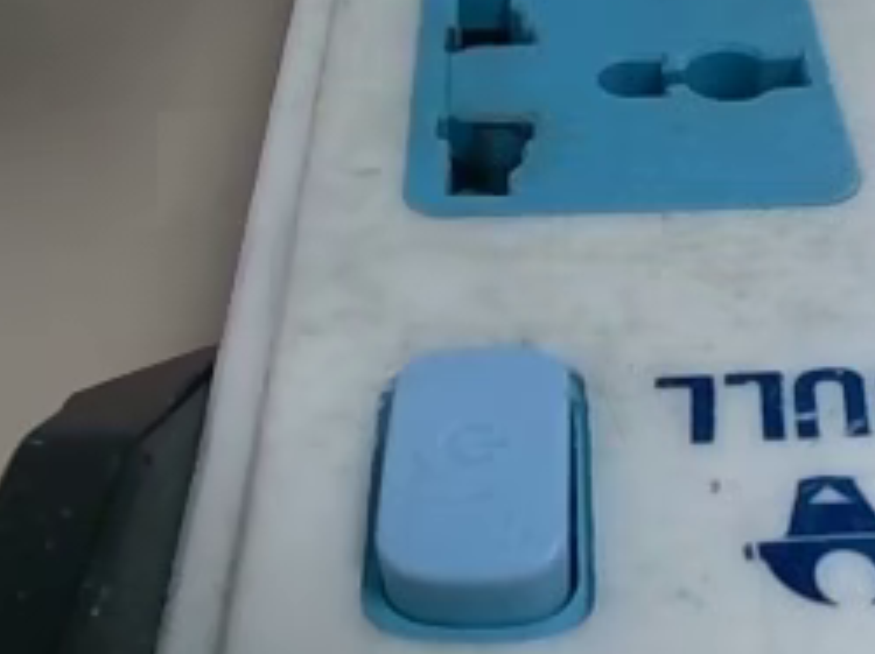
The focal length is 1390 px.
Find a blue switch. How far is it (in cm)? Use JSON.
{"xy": [481, 463], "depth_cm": 7.7}
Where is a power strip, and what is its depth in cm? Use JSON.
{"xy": [670, 638], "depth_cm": 7.2}
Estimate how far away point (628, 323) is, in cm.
8.8
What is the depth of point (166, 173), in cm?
14.8
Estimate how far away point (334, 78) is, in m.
0.11
